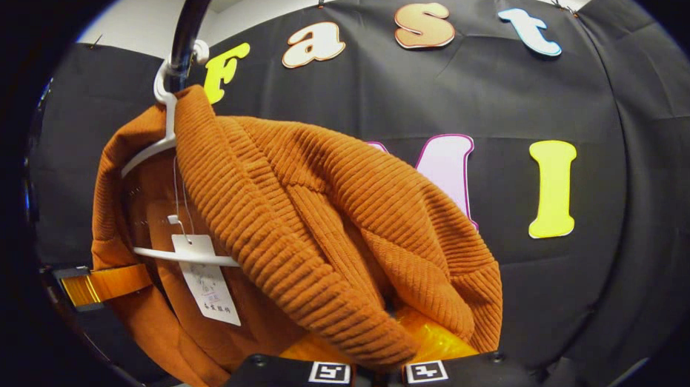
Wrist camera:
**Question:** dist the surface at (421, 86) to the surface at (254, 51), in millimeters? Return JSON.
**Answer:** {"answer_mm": 669}

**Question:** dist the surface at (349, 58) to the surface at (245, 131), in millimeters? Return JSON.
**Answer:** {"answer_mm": 663}

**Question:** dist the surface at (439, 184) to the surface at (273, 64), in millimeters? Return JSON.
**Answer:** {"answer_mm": 705}

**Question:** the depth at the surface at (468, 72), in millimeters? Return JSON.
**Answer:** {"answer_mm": 489}

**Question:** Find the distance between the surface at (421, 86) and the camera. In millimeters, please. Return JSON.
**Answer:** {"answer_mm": 534}

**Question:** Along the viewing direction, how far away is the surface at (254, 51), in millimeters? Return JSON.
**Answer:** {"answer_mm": 720}

